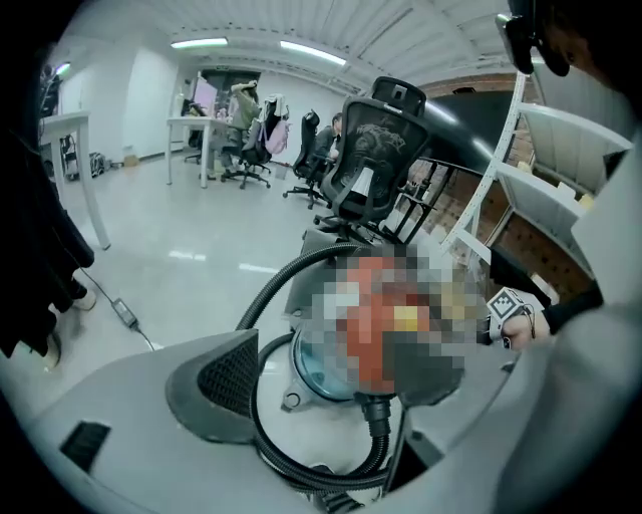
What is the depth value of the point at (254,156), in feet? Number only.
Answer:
5.2
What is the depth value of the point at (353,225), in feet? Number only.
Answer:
5.3
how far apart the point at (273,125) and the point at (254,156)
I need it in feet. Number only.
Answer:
1.4
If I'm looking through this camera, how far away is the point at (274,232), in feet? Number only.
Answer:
3.8
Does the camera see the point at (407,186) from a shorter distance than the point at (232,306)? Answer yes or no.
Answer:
no
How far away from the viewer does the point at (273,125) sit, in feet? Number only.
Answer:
4.7
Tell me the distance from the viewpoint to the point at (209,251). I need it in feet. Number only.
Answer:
2.5
